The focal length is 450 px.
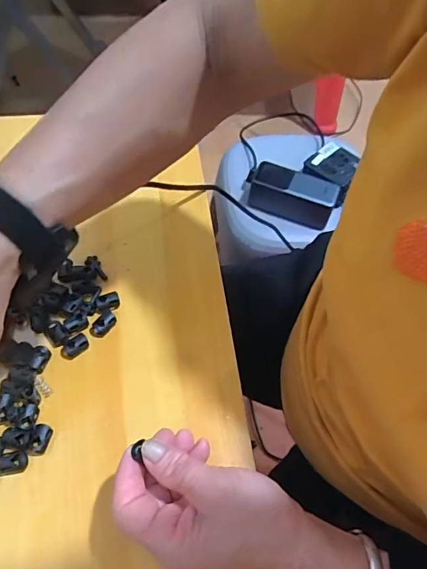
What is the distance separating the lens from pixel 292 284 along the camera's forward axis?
1.578 feet

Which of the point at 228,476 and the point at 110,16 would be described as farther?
the point at 110,16

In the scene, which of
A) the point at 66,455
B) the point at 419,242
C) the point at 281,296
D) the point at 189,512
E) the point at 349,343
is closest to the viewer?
the point at 419,242

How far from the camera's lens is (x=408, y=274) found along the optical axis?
217 mm

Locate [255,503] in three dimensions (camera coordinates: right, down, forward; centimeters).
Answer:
(2.3, 12.1, 22.9)

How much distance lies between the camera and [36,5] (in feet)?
4.867

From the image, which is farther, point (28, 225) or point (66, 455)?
point (66, 455)

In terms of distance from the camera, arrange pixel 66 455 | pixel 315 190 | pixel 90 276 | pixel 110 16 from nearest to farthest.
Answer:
1. pixel 66 455
2. pixel 90 276
3. pixel 315 190
4. pixel 110 16

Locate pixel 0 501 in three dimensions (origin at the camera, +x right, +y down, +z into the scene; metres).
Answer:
(-0.151, 0.154, 0.289)

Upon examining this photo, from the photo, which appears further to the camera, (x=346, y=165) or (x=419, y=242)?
(x=346, y=165)

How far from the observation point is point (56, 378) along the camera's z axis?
0.343 meters

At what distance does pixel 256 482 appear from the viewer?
0.789 ft

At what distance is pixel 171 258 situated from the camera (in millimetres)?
426

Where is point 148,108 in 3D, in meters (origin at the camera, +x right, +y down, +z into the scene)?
(-0.039, -0.101, 0.285)

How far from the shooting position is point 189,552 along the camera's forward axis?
0.723 feet

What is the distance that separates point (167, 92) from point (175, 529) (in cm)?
25.5

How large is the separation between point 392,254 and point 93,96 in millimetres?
190

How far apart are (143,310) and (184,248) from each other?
81 millimetres

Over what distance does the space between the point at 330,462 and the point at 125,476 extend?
0.641ft

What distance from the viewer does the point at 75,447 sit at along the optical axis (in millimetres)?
313

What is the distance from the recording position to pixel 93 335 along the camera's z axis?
14.65 inches

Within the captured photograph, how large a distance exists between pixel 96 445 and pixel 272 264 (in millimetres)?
288

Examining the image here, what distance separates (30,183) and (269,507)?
0.224 m
